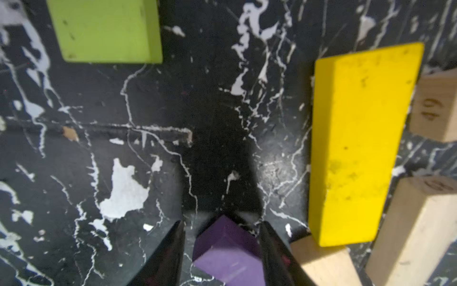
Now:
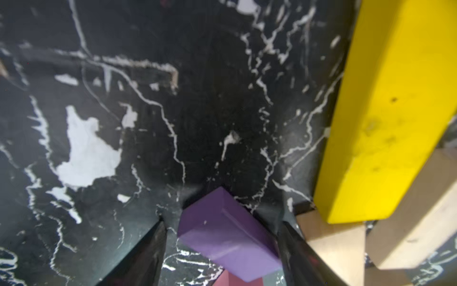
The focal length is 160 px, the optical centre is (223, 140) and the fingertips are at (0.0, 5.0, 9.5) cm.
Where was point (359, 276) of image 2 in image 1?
out of view
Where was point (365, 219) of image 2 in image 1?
[353, 241]
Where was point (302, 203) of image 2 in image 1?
[299, 229]
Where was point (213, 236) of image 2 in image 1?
[222, 260]
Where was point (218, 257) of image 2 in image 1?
[229, 279]
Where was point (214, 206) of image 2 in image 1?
[222, 233]
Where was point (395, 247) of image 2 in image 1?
[392, 270]
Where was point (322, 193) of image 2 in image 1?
[313, 219]
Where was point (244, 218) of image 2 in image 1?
[249, 244]
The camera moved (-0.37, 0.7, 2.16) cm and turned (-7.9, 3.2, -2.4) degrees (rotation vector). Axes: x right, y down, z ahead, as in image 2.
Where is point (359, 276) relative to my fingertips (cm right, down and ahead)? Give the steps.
In image 1: out of view, so can't triangulate
Depth ≈ 9.9 cm
Right of the camera ≈ 8.4 cm
Down from the camera ≈ 7.9 cm
From the fingertips = (right, down, depth) − fingertips = (8.4, 7.9, 9.9) − (0.0, 5.0, 9.5) = (8.4, 2.9, 0.4) cm
Between the fingers? no
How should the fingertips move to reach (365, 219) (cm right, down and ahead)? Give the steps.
In image 1: (353, 241)
Lens distortion: small
Without the rotation = (353, 241) rotated by (7.9, -3.2, 2.4) degrees = (327, 214)
Parallax in x = 327 − 365 = -38 px
Pixels from centre = 327 − 223 = 104 px
Depth = (focal length × move right − pixels from centre × move ahead) ÷ parallax = (160 × (-0.37) − 104 × 2.16) ÷ (-38) = (-59.2 − 224.64) ÷ (-38) = -283.84 ÷ (-38) = 7.5 cm
Right of the camera ≈ 6.7 cm
Down from the camera ≈ 3.5 cm
From the fingertips = (right, down, depth) − fingertips = (6.7, 3.5, 7.5) − (0.0, 5.0, 9.5) = (6.7, -1.5, -2.0) cm
Between the fingers? no
